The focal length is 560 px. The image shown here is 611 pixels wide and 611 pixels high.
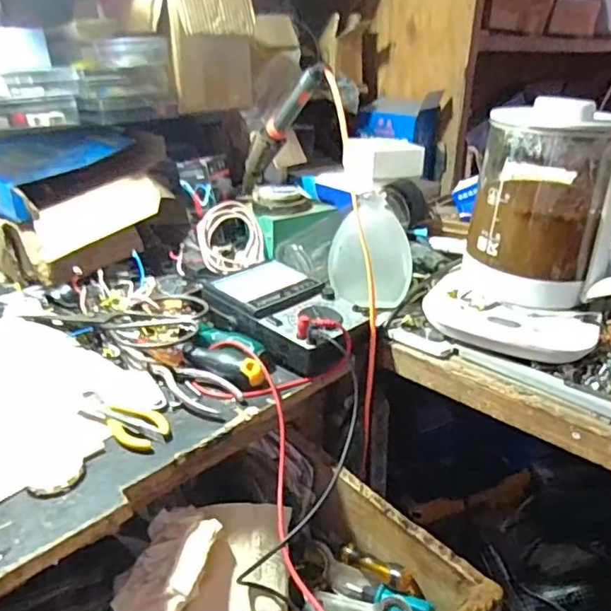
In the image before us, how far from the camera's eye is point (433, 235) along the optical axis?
782mm

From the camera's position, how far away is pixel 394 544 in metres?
0.523

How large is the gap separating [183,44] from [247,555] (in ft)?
1.973

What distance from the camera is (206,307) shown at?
2.008 ft

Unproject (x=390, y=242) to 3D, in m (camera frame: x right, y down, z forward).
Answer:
(0.094, -0.070, 0.630)

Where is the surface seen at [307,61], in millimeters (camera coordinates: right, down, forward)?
(3, -452, 1040)

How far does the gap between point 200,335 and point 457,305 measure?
10.61 inches

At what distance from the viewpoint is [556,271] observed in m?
0.606

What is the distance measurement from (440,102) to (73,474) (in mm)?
923

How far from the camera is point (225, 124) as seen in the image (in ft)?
2.877

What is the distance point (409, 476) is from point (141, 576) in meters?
0.532

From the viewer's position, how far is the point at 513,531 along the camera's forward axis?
0.808 m

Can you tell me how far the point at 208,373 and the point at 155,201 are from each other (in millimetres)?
299

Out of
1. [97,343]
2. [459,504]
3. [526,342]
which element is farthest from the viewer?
[459,504]

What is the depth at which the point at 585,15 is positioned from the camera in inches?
50.09

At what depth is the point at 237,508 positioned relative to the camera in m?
0.502

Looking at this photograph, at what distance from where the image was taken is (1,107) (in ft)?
2.018

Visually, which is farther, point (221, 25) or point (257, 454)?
point (221, 25)

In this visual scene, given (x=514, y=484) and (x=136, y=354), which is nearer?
(x=136, y=354)

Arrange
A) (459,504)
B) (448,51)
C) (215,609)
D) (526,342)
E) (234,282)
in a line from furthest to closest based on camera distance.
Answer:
(448,51), (459,504), (234,282), (526,342), (215,609)

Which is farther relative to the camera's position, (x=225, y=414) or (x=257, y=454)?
(x=257, y=454)

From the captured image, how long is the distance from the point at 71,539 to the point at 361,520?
27.1 centimetres

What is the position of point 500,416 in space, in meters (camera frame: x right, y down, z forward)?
(0.183, 0.104, 0.534)
